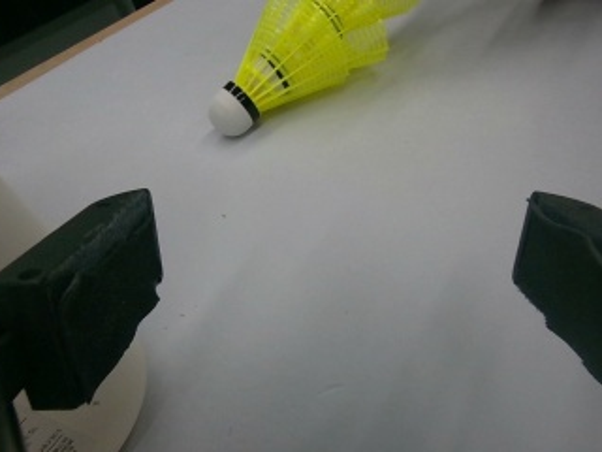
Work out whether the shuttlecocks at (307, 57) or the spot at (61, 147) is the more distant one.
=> the spot at (61, 147)
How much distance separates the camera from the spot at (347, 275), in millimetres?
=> 162 millimetres
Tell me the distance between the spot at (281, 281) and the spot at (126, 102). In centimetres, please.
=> 21.7 centimetres
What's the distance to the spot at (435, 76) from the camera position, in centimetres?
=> 24.9 centimetres
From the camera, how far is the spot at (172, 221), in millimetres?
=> 205 millimetres
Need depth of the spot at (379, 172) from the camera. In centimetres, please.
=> 19.9 centimetres
